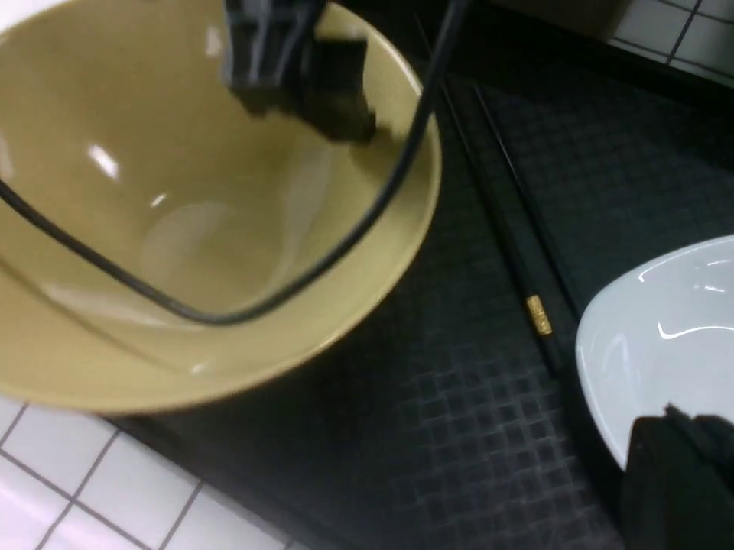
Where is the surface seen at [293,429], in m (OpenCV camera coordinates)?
(-0.033, 0.070, 0.318)

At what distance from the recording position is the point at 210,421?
32.6 centimetres

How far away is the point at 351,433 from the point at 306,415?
23mm

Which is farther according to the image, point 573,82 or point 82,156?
point 573,82

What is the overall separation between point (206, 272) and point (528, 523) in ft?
0.61

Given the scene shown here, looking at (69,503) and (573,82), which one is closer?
(69,503)

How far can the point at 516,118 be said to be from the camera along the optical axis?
38.3cm

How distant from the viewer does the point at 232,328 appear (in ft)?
1.01

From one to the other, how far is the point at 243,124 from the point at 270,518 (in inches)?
7.12

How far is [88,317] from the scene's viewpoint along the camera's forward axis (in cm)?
29.9

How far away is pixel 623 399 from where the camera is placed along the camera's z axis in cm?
28.6

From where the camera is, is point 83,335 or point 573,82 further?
point 573,82

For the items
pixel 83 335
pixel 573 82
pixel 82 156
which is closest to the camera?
pixel 83 335

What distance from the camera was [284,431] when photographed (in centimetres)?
31.8

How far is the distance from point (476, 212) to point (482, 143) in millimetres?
45

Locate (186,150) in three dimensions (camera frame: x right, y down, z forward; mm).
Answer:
(-86, -60, 346)

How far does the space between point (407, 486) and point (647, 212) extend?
0.599 ft

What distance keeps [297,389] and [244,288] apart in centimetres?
5.4

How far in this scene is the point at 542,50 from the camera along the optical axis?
400 millimetres

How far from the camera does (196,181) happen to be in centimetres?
35.4

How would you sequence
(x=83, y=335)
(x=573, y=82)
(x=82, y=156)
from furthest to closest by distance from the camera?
(x=573, y=82) → (x=82, y=156) → (x=83, y=335)

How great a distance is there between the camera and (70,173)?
0.33m

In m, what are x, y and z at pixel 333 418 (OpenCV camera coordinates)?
(-0.015, 0.066, 0.318)
